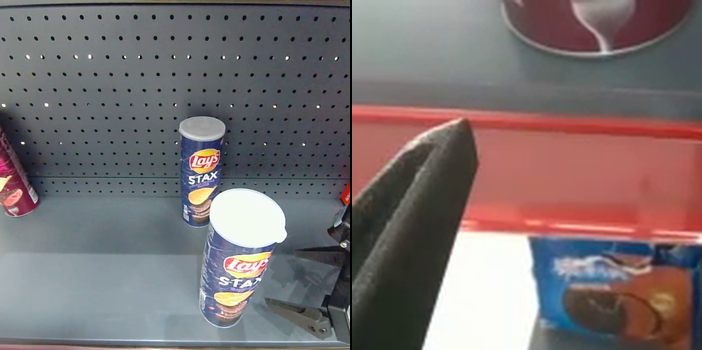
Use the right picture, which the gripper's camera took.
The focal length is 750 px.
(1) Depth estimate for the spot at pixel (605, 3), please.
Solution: 22.5 cm
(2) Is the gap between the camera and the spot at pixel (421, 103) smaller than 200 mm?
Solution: no
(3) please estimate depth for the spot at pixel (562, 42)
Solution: 23.8 cm
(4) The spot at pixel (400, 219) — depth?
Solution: 10.5 cm
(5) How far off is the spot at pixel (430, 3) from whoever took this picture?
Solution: 27.0 cm
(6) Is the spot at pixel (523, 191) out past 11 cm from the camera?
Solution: yes
